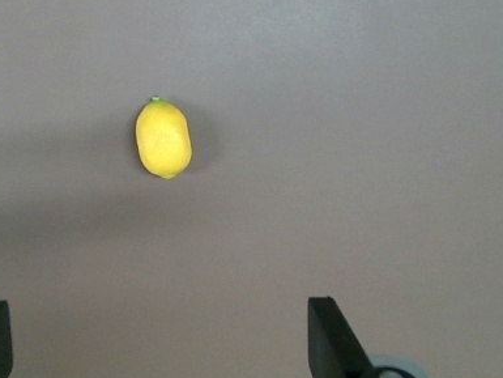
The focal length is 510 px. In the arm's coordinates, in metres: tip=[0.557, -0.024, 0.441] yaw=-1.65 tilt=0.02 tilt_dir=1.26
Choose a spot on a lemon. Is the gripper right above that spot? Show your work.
Lemon: at (162, 137)
Going straight down, the gripper lands at: (189, 134)
Error right in the picture ≈ -0.029 m
Error up in the picture ≈ -0.001 m
Picture right, in the arm's axes = (cos(yaw), sin(yaw)) = (cos(-1.65), sin(-1.65)) = (-0.079, -0.997)
Picture up, in the arm's axes = (-sin(yaw), cos(yaw)) = (0.997, -0.079)
Move = error right * picture right + error up * picture up = -0.029 * (-0.079, -0.997) + (-0.001) * (0.997, -0.079) = (0.001, 0.029) m
Target = tip + move = (0.557, -0.024) + (0.001, 0.029) = (0.558, 0.005) m
Length of the move = sqrt(0.001^2 + 0.029^2) = 0.029 m
Lined up (within 0.02 m)? 0.029 >= 0.02, so no
